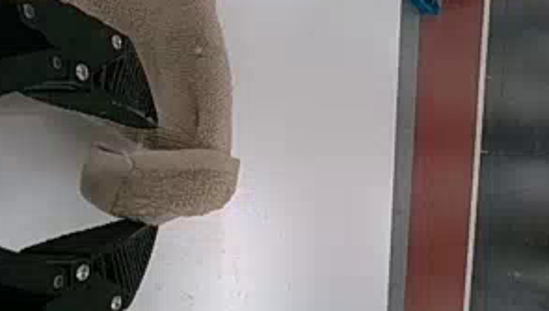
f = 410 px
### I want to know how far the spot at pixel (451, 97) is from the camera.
2.33m.

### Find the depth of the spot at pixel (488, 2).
2.66m.

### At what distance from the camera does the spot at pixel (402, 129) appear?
1.97m.

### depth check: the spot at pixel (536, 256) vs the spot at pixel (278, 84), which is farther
The spot at pixel (536, 256).

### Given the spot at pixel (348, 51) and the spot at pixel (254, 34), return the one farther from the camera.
The spot at pixel (348, 51).

